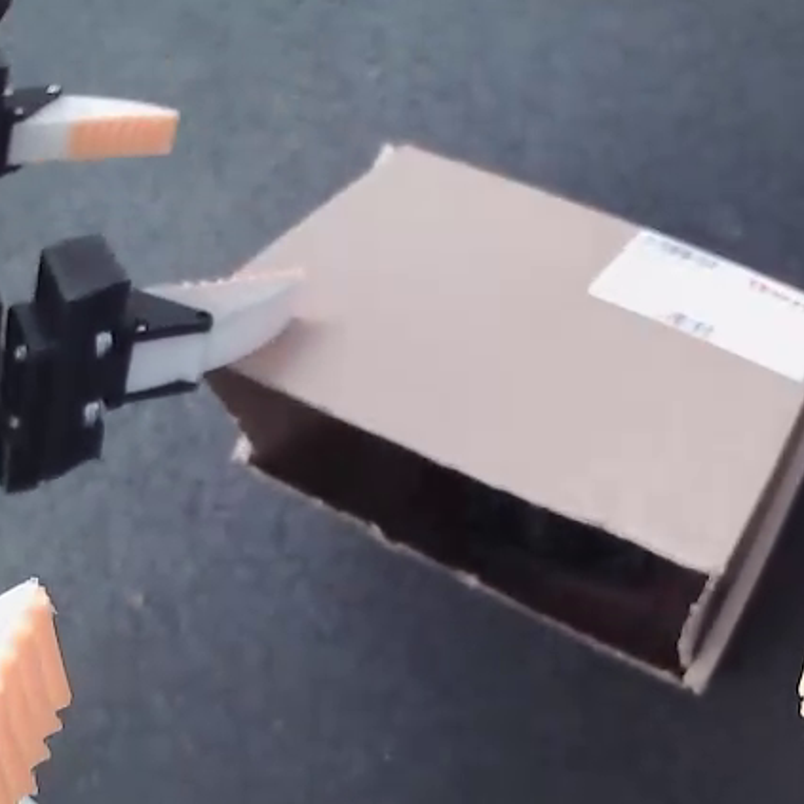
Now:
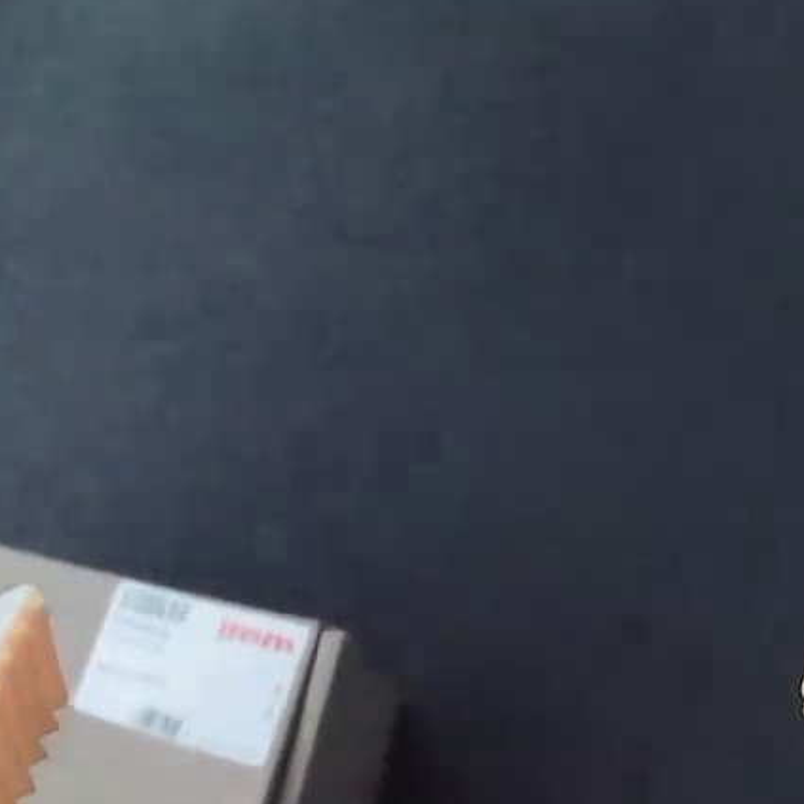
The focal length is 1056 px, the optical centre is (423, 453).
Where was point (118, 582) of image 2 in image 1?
[637, 230]
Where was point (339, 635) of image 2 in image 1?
out of view
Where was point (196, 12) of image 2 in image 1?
out of view
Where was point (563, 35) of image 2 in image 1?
out of view
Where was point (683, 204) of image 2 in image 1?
out of view
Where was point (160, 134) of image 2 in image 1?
out of view
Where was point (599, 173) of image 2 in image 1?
out of view
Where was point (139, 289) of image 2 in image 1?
out of view
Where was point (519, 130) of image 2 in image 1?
out of view
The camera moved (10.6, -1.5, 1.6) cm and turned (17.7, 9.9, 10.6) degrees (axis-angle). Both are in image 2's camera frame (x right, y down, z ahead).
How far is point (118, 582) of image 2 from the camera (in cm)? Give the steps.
In image 1: (637, 230)
Lens distortion: too large to triangulate
Depth: about 32.5 cm
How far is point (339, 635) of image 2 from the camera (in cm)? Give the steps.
In image 1: out of view, so can't triangulate
Depth: about 30.8 cm
